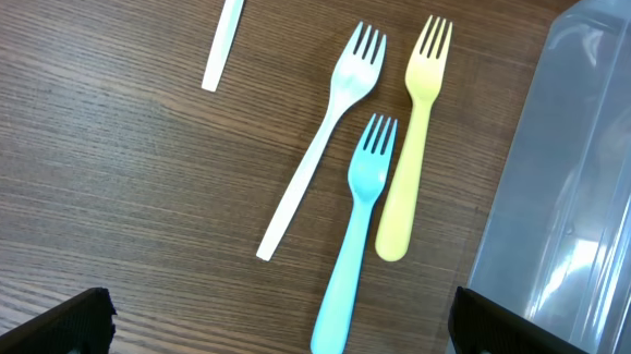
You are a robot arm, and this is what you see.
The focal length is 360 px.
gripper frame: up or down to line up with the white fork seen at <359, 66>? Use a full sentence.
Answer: In gripper coordinates, the vertical direction toward the white fork seen at <359, 66> is up.
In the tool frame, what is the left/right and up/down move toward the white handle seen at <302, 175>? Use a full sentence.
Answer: To center the white handle seen at <302, 175> on the tool axis, the gripper moves 0.013 metres to the right and 0.025 metres down.
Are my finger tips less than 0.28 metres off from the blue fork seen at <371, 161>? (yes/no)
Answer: Yes
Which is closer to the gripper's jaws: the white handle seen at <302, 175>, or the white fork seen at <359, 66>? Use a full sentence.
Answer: The hand is nearer to either the white handle seen at <302, 175> or the white fork seen at <359, 66>, and that one is the white handle.
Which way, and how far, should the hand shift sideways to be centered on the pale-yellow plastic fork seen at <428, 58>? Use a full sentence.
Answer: The left/right gap between the gripper fingers and the pale-yellow plastic fork seen at <428, 58> measures 0.098 metres to the right.
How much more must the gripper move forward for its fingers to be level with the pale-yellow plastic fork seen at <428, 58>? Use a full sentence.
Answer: The forward offset of the pale-yellow plastic fork seen at <428, 58> from the gripper's fingertips along the gripper's pointing direction is 0.176 metres.
